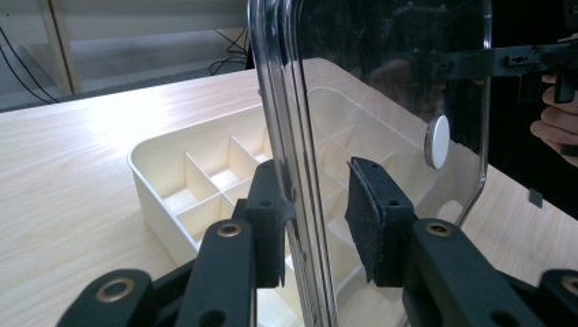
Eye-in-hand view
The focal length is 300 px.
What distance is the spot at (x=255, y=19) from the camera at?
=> approx. 7 centimeters
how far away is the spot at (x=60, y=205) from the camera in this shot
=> approx. 27 centimeters
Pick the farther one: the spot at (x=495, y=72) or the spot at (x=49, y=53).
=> the spot at (x=49, y=53)
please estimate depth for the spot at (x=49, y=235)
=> approx. 25 centimeters
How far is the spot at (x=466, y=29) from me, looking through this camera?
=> approx. 27 centimeters
